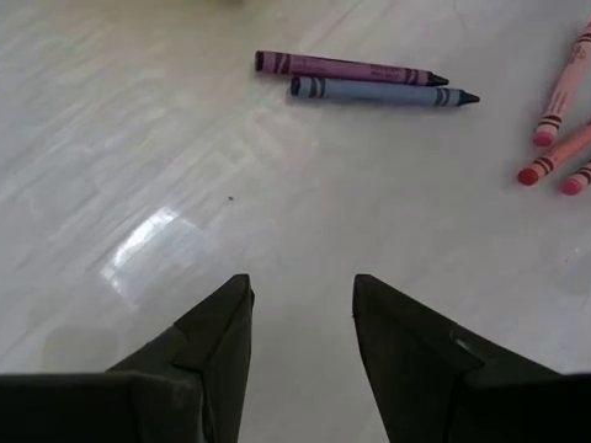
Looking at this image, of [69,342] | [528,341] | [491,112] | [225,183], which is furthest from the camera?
[491,112]

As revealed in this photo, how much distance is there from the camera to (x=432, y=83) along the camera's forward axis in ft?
0.631

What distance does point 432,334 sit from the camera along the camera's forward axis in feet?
0.238

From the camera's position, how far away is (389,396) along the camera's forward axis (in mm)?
84

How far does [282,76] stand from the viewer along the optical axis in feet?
0.580

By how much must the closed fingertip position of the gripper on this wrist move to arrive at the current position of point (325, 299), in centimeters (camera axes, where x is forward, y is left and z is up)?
(5.0, -1.0, -1.1)

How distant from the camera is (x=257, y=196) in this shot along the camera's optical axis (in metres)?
0.162

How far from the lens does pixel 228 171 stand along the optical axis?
0.161 m

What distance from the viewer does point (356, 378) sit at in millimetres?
156

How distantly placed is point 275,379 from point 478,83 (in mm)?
172

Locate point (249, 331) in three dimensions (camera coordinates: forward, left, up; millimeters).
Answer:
(96, 11, -27)

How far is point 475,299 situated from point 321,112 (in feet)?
0.347

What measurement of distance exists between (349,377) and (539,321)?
0.094 m

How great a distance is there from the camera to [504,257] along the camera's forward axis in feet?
0.614

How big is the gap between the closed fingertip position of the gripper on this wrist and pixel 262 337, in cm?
4.9

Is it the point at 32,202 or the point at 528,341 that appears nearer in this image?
the point at 32,202

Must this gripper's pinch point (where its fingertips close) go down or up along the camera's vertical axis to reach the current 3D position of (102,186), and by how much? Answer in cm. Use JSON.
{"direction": "up", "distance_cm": 3.3}

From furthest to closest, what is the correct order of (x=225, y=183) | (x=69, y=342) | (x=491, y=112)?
1. (x=491, y=112)
2. (x=225, y=183)
3. (x=69, y=342)

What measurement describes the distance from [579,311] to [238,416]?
17.7cm

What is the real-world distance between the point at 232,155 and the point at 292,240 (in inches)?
1.68

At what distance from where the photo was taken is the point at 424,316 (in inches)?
3.16

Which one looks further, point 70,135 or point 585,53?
point 585,53

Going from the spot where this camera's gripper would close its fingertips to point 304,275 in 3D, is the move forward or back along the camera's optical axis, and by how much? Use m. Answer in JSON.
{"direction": "forward", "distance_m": 0.050}

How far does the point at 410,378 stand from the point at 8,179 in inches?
5.81

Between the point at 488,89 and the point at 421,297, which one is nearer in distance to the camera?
the point at 421,297

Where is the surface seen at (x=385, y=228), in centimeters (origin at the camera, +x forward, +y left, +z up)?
(17.4, -3.8, -0.3)

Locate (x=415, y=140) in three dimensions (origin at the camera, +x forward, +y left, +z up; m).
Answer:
(0.188, -0.055, 0.037)
